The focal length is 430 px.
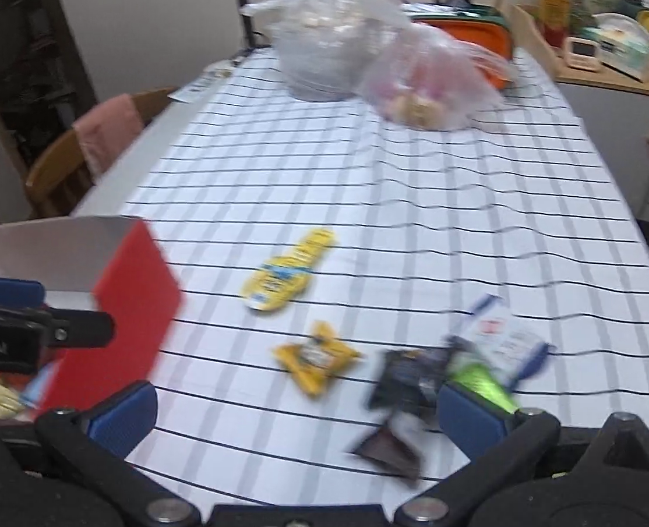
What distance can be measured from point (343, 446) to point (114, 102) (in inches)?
34.95

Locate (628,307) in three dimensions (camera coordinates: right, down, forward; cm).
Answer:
(29.1, 3.8, 33.7)

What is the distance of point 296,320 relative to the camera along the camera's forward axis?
39.0 centimetres

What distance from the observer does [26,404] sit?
326 mm

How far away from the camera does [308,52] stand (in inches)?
26.60

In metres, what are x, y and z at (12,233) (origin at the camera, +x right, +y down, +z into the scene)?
(-0.358, -0.039, 0.406)

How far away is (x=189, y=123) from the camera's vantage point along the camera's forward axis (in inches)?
29.58

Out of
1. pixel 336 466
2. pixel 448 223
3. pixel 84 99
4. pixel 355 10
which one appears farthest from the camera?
pixel 84 99

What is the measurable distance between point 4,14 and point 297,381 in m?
3.619

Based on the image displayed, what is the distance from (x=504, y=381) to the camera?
30.1 centimetres

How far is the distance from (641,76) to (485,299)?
71.2 cm

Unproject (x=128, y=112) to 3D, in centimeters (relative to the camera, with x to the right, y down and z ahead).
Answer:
(-43.6, -34.5, 86.5)

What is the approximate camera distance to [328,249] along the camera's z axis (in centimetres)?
45.0

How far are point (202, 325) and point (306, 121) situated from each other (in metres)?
0.410

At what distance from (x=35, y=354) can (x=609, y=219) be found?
1.754 feet

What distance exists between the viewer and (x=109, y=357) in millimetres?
305

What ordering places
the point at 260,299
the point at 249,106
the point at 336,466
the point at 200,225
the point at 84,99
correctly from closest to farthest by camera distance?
the point at 336,466 < the point at 260,299 < the point at 200,225 < the point at 249,106 < the point at 84,99

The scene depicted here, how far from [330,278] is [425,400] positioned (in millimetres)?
173

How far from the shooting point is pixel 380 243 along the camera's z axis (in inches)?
17.59

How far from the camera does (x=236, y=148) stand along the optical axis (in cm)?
64.5

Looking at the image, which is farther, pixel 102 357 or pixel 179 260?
pixel 179 260

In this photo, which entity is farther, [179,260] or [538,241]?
[179,260]

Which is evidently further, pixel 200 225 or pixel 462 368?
pixel 200 225
